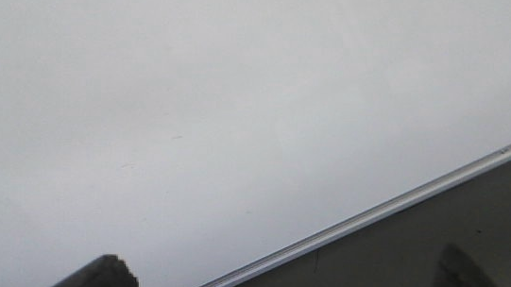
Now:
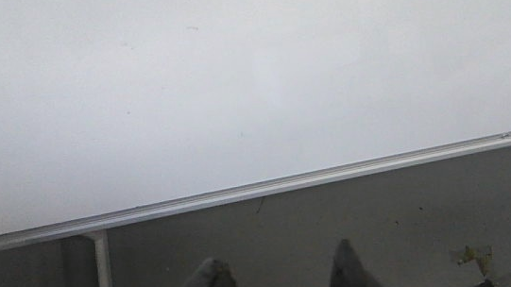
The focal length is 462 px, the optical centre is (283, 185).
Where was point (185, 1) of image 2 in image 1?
[166, 115]
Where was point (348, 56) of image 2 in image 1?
[321, 120]
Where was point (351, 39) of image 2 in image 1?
[319, 105]
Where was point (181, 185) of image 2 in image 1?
[208, 268]
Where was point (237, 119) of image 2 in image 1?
[240, 198]
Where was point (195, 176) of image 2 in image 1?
[218, 257]
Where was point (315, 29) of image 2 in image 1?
[284, 106]
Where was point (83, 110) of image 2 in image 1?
[106, 224]
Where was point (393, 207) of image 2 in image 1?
[449, 236]
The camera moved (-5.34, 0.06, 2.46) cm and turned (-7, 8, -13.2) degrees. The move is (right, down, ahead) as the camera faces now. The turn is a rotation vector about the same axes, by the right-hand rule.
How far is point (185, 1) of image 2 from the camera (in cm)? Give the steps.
Same point in image 1: (166, 115)
Lens distortion: small
With the camera's turn undone = (166, 115) rotated by (7, -8, 13.2) degrees = (118, 17)
Shift in x = 118 - 185 = -67 px
Pixels from centre = 118 - 283 = -165 px
Depth = (focal length * move right - pixels from centre * move ahead) / shift = (462 * (-5.34) - (-165) * 2.46) / (-67) = (-2467.08 - (-405.9)) / (-67) = -2061.18 / (-67) = 30.8 cm
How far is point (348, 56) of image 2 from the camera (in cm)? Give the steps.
Same point in image 1: (321, 120)
Lens distortion: small
With the camera's turn undone = (321, 120) rotated by (7, -8, 13.2) degrees = (278, 65)
Shift in x = 278 - 348 = -70 px
Pixels from centre = 278 - 283 = -5 px
Depth = (focal length * move right - pixels from centre * move ahead) / shift = (462 * (-5.34) - (-5) * 2.46) / (-70) = (-2467.08 - (-12.3)) / (-70) = -2454.78 / (-70) = 35.1 cm
